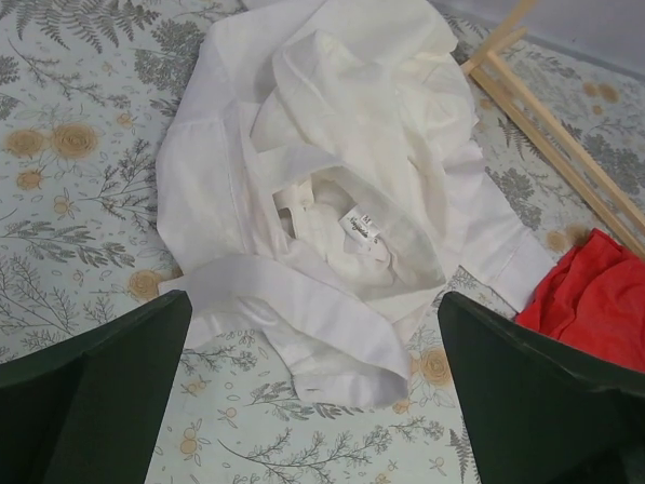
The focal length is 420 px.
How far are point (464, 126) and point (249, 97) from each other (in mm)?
245

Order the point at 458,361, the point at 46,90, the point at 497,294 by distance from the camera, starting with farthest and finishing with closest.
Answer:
the point at 497,294 → the point at 46,90 → the point at 458,361

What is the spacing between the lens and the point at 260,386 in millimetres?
378

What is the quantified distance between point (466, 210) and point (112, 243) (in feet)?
1.157

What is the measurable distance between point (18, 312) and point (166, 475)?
181 mm

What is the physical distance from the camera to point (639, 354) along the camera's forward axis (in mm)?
497

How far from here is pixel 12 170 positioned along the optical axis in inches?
14.92

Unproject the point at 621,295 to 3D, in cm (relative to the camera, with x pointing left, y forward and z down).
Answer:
(-37.6, 52.0, 6.7)

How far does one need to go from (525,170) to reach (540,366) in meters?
0.557

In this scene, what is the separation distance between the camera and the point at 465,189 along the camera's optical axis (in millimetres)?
449

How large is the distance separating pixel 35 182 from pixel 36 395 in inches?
15.23

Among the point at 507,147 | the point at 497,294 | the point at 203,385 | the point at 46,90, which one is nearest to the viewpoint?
the point at 203,385

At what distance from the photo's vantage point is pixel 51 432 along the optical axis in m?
0.074

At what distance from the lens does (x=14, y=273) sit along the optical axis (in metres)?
0.351

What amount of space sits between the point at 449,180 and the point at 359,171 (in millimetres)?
127

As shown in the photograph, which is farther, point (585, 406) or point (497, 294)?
point (497, 294)

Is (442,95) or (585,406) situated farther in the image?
(442,95)

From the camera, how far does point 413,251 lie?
0.382 m

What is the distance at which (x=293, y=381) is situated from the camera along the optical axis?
0.384m

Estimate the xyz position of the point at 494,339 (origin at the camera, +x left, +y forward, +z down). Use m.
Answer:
(-0.043, 0.105, 0.025)

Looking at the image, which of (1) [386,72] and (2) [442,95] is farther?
(2) [442,95]

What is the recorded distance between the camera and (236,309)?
1.122ft

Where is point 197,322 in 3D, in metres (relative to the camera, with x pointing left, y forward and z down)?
(0.113, 0.376, 0.073)
